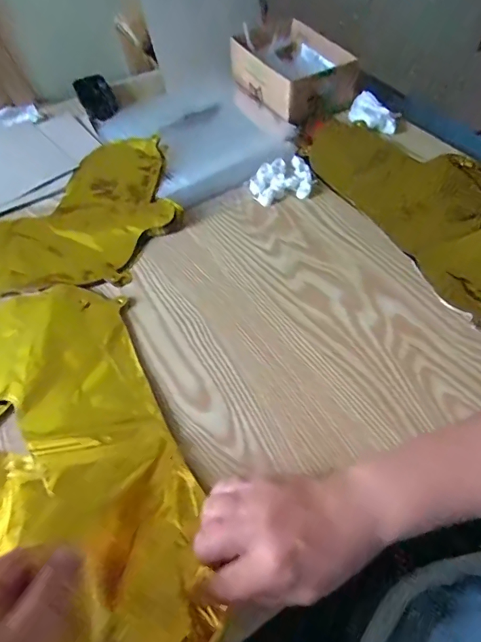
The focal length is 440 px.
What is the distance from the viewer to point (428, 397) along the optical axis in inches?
15.65

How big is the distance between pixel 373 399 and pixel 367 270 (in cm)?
16.0

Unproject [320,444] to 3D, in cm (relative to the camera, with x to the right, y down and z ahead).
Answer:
(7.0, 10.8, 37.6)

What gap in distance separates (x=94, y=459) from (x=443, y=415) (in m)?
0.306

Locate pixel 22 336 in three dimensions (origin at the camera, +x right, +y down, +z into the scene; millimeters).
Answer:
(-220, 16, 450)

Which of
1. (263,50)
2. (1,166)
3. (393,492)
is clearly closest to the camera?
(393,492)

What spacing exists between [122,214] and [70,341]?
19.9 cm

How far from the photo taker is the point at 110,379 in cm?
42.4

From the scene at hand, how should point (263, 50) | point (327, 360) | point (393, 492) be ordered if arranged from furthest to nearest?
point (263, 50)
point (327, 360)
point (393, 492)

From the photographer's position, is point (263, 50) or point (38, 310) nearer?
point (38, 310)

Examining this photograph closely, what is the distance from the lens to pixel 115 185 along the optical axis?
1.988 ft

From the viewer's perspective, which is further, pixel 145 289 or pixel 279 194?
pixel 279 194

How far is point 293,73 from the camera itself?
762 mm

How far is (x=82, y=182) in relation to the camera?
616mm

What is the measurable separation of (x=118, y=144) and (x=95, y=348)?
0.342m

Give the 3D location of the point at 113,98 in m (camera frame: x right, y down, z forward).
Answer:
(-0.226, -0.395, 0.800)

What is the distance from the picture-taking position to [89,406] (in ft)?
1.333

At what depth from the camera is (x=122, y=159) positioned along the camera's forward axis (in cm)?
62.6

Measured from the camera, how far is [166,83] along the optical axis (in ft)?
2.615

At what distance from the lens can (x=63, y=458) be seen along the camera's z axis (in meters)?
0.371

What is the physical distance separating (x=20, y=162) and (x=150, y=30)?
316 mm

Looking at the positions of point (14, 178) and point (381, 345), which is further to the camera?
point (14, 178)

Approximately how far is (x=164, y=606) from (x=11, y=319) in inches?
12.60
